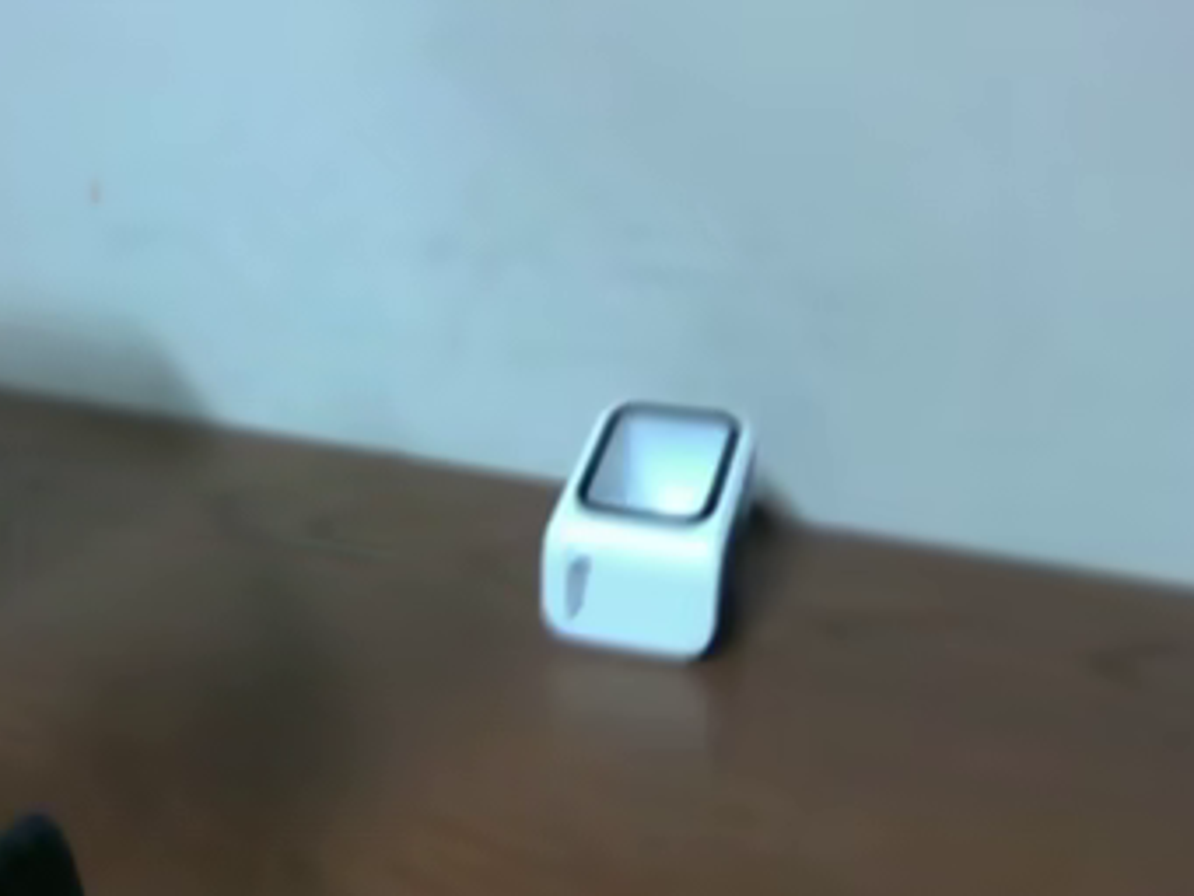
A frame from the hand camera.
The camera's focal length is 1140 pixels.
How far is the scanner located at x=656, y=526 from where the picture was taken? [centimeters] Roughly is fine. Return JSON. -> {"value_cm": 55}
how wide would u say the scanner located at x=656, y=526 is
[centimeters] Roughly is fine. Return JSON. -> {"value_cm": 9}
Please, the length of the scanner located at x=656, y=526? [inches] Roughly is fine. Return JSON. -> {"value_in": 5}
